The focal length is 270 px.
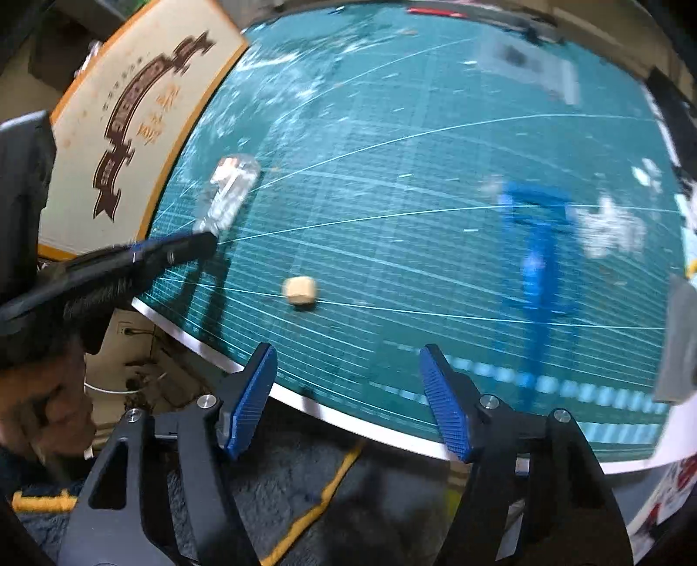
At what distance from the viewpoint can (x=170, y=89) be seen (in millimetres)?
179

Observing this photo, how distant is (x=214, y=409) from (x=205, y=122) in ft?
0.95

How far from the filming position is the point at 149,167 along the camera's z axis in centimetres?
19.9

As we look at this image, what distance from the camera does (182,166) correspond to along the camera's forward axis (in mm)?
223

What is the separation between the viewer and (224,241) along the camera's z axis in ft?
0.61

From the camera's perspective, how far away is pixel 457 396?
78 mm

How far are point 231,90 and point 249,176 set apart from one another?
151mm

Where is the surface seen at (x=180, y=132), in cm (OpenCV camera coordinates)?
(-18.2, -16.5, 21.6)

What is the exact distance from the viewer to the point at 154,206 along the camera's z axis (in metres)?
0.22

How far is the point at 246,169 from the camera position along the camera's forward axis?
0.19 m

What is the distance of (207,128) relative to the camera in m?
0.22

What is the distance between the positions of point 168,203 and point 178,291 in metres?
0.10

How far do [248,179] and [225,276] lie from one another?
0.08 metres

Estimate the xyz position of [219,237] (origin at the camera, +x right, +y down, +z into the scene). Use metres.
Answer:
(-0.099, -0.036, 0.189)

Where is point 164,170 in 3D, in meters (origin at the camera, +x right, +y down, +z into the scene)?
(-0.193, -0.120, 0.217)

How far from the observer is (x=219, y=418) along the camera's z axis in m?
0.07
